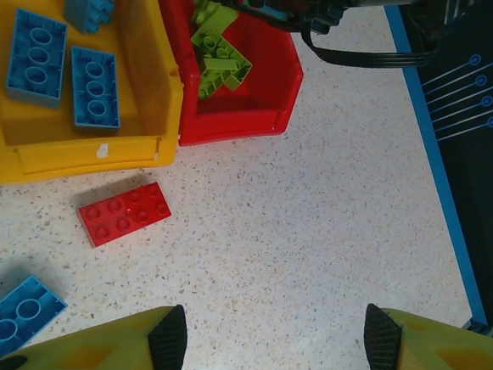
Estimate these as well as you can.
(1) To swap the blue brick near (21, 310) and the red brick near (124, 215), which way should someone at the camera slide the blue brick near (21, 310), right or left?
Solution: right
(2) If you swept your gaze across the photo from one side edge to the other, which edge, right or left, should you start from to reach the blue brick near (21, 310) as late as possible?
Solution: right
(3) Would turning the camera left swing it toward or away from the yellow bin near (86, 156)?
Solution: toward
